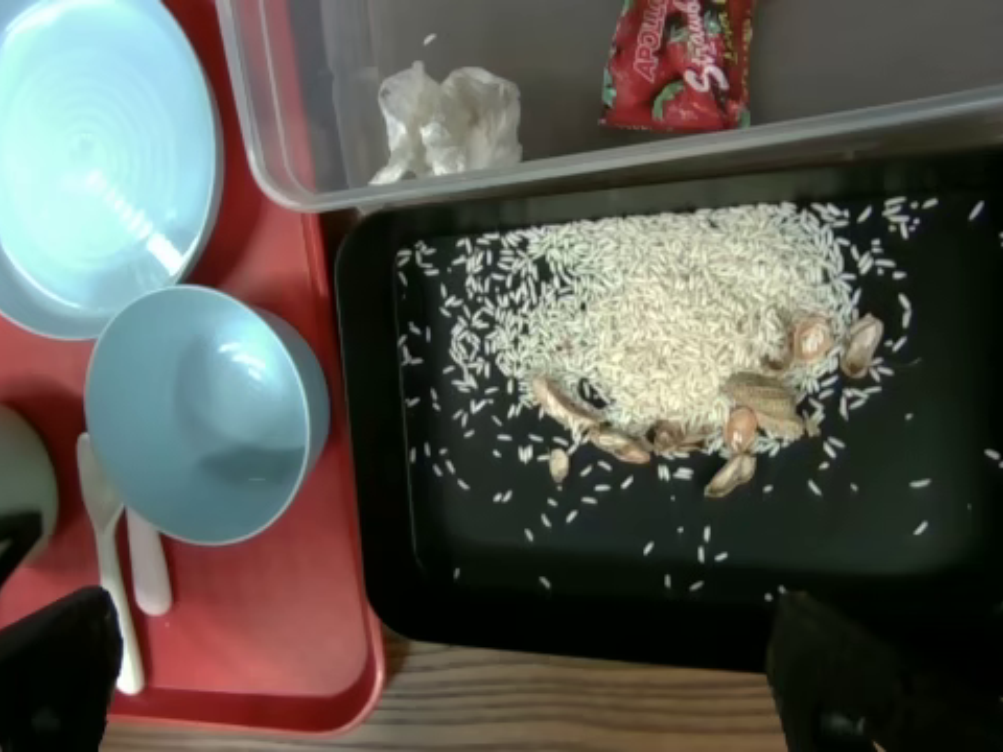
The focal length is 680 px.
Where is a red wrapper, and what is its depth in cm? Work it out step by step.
Position in the image: (680, 61)
Endpoints: (609, 62), (746, 67)
Apparent size = √((746 − 609)² + (67 − 62)²) = 137 px
Actual size ≈ 5.1 cm
Depth = focal length × actual size ÷ apparent size = 680 × 5.1 ÷ 137 = 25.3 cm
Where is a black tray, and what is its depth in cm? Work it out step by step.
Position in the image: (972, 592)
Endpoints: (726, 178), (726, 667)
Apparent size = 667 − 178 = 489 px
Actual size ≈ 19.2 cm
Depth = focal length × actual size ÷ apparent size = 680 × 19.2 ÷ 489 = 26.7 cm
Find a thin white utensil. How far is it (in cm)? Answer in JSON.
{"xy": [107, 567], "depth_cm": 38.8}
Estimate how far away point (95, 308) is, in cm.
35.9
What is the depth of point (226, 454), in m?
0.354
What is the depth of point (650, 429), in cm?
28.3
